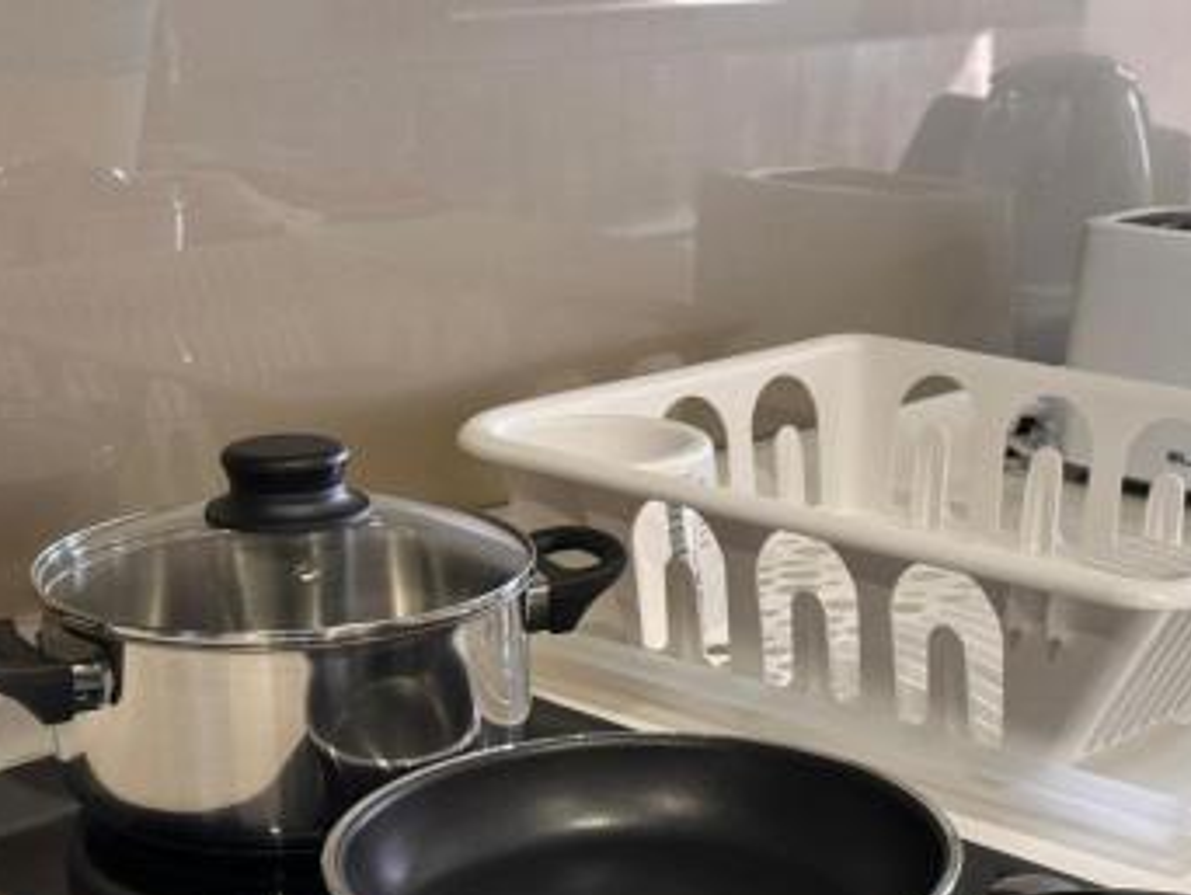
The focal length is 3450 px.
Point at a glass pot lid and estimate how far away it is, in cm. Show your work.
Location: (283, 558)
Endpoints: (33, 569), (531, 548)
Apparent span = √((531 − 33)² + (569 − 548)²) = 498 px
True span ≈ 20.8 cm
Depth = focal length × true span / apparent span = 3450 × 20.8 / 498 = 144.1 cm
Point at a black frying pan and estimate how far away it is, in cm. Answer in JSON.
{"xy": [733, 872], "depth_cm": 136.4}
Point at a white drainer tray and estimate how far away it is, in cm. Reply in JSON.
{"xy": [1168, 771], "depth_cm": 150.0}
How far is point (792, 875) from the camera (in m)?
1.36
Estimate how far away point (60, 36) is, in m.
1.54
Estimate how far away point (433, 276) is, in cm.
174.7
